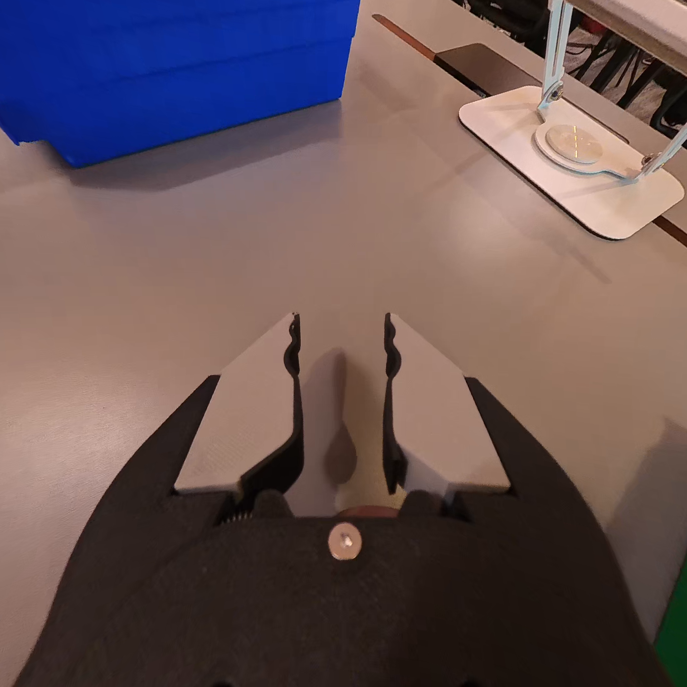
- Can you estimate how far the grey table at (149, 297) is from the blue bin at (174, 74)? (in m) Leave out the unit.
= 0.171
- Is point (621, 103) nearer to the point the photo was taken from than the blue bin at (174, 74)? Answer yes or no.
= no
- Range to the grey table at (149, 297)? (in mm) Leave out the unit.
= 192
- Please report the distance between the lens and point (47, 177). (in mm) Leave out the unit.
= 223
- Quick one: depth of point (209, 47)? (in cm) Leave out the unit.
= 21.4
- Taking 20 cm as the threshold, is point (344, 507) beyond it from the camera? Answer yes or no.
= no
